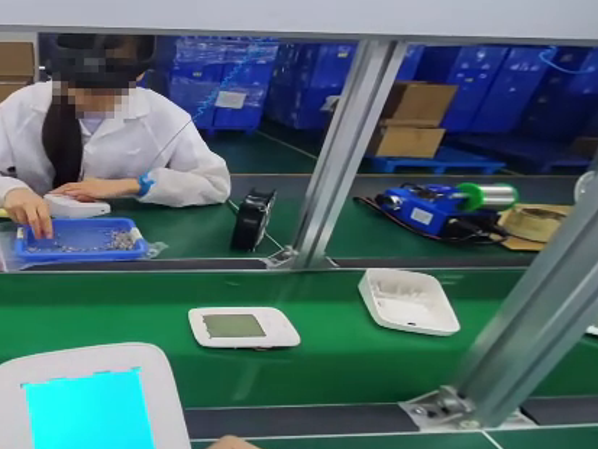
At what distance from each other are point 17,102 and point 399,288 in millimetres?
818

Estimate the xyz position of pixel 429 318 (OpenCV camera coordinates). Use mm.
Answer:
(157, 169, 773)

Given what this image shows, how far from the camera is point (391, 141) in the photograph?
4480 mm

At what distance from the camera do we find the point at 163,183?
0.95 m

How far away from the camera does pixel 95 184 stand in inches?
35.47

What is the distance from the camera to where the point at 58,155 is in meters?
0.88

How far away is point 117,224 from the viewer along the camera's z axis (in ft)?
2.70

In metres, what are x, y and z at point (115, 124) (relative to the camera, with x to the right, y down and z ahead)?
(-0.358, -0.280, 0.909)

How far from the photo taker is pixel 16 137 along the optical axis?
2.740 feet

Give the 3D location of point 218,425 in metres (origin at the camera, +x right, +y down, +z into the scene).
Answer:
(-0.080, 0.275, 0.496)

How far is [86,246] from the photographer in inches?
28.66

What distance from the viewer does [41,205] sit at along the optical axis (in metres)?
0.69

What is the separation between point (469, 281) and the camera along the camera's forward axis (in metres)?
1.25
